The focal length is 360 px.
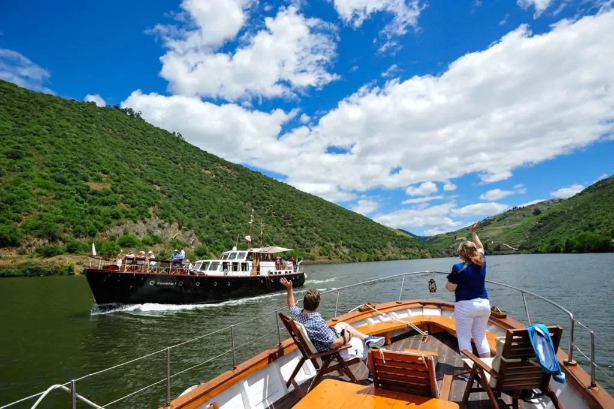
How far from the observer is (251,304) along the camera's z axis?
22.9 m

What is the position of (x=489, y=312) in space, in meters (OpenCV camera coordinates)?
(2.24, 1.32, 4.38)

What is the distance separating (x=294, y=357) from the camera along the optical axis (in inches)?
208

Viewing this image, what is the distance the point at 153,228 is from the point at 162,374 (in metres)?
40.3

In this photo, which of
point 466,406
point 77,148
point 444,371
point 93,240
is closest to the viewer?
point 466,406

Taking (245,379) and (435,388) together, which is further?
(245,379)

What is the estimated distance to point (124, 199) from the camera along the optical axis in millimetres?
50344

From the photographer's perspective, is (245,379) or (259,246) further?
(259,246)

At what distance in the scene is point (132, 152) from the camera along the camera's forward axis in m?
72.6

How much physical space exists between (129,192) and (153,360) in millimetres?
46278

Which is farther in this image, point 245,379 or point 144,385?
point 144,385

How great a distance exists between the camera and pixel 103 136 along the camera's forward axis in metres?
69.8

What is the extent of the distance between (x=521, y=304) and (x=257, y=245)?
4749cm

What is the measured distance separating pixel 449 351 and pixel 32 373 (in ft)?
38.3

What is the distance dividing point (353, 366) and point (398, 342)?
1.47 meters

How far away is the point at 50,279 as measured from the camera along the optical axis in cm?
3231

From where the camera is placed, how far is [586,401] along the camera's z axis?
355 cm

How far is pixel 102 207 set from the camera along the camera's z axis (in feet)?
151

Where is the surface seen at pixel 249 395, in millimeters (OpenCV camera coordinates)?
(-700, 2334, 4371)

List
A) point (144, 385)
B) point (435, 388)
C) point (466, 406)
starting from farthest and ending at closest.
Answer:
point (144, 385), point (466, 406), point (435, 388)

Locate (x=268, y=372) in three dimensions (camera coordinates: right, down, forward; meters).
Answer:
(-0.51, 2.23, 4.75)

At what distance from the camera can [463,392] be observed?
4.45 m

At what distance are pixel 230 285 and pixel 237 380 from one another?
66.3 ft
